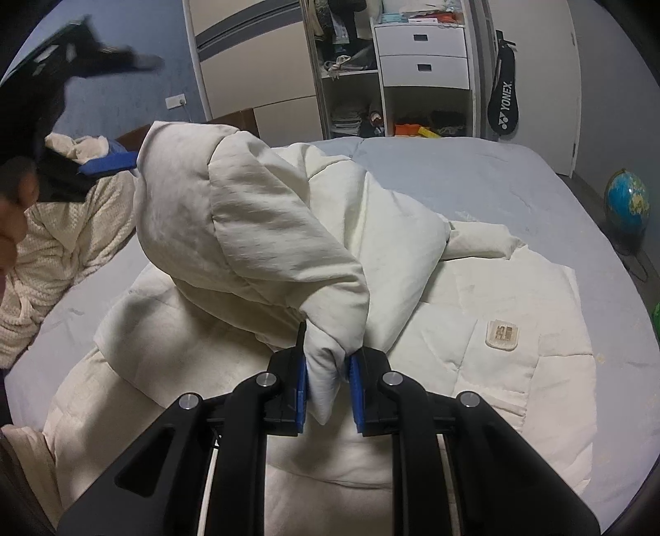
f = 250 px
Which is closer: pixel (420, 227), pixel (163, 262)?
pixel (163, 262)
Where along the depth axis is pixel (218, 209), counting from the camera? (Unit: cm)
10.9
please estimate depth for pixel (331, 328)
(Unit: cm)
10.4
